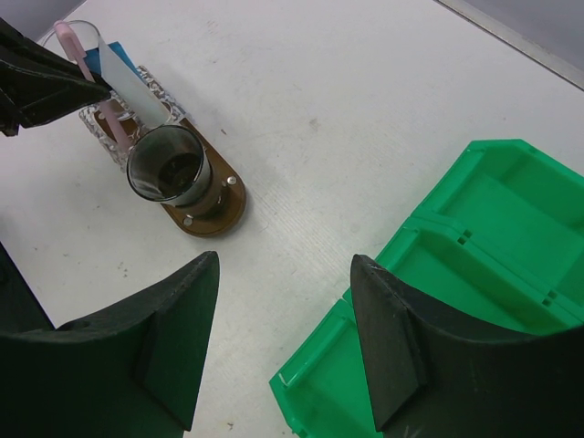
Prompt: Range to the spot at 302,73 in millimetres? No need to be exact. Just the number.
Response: 520

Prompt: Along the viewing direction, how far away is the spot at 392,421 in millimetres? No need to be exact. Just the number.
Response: 92

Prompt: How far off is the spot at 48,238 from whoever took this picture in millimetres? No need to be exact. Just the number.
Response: 511

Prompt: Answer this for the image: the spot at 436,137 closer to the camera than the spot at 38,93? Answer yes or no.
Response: no

